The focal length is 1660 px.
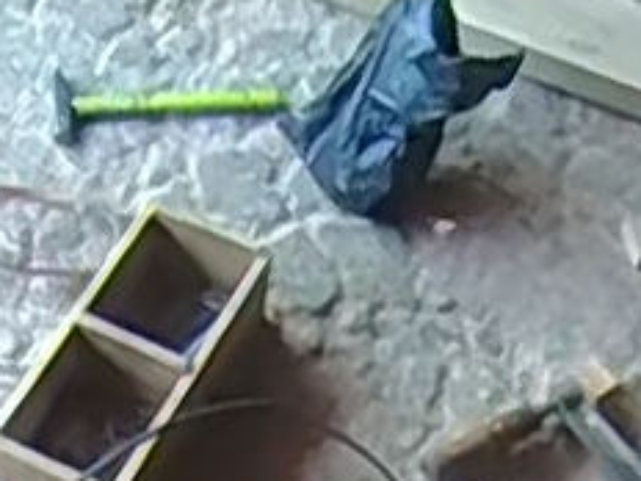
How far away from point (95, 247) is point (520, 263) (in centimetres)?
41.0

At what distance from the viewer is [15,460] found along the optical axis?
131.5cm

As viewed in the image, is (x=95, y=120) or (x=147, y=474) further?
(x=95, y=120)

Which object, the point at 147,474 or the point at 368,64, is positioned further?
the point at 368,64

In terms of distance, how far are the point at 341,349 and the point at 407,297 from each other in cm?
9.2

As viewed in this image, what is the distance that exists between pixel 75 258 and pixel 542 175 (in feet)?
1.56

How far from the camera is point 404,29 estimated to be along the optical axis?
5.065 feet

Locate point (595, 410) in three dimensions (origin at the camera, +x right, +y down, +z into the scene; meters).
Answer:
(0.241, 0.150, 1.482)

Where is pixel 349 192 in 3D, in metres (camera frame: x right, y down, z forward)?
(0.027, -0.046, 1.597)

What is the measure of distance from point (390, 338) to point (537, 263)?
0.589ft

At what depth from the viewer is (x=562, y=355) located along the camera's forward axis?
155.0cm

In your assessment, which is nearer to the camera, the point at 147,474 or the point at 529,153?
the point at 147,474

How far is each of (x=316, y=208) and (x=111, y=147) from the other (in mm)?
211

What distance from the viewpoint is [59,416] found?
1.39m

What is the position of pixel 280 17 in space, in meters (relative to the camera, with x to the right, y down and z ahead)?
(-0.043, -0.234, 1.765)

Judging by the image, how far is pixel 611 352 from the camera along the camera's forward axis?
5.073ft

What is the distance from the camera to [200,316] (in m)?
1.48

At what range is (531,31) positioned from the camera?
1745 mm

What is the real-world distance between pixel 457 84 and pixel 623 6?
0.33 meters

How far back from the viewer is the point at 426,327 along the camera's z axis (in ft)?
5.12

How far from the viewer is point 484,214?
5.382 feet
